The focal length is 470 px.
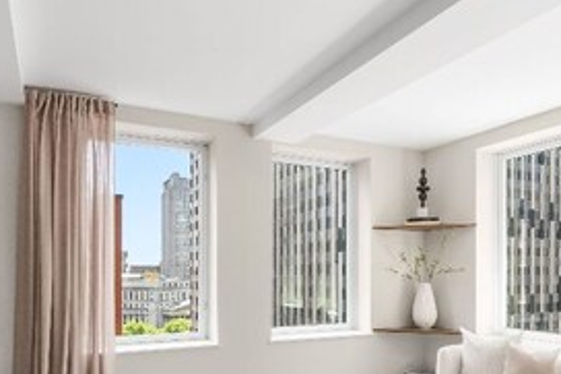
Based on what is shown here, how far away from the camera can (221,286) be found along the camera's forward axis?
13.4 feet

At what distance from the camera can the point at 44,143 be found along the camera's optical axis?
11.5 feet

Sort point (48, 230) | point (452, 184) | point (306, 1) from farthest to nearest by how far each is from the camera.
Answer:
point (452, 184), point (48, 230), point (306, 1)

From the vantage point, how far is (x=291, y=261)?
4728 millimetres

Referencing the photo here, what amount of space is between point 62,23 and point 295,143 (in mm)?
2361

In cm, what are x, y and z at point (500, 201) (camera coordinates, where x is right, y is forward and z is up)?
(222, 468, -19)

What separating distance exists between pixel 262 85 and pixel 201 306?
198cm

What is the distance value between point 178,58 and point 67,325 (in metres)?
1.97

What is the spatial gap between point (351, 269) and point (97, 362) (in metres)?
2.69

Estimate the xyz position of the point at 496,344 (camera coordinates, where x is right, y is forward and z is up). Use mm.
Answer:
(1797, 3645, -1315)

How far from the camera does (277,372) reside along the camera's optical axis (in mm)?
4148

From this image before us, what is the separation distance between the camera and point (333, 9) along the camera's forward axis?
2.59 m

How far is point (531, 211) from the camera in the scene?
14.6 ft

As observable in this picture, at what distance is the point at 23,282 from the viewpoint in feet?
11.0

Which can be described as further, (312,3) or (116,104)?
(116,104)

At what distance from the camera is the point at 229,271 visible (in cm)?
414

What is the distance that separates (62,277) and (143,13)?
1907mm

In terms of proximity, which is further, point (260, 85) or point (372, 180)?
point (372, 180)

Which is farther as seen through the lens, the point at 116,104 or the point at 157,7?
the point at 116,104

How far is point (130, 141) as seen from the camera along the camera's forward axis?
4.25 m

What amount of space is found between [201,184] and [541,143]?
124 inches

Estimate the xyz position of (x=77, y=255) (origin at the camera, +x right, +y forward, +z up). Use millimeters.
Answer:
(-1455, 3469, -533)

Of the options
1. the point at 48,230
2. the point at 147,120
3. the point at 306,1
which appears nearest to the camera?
the point at 306,1
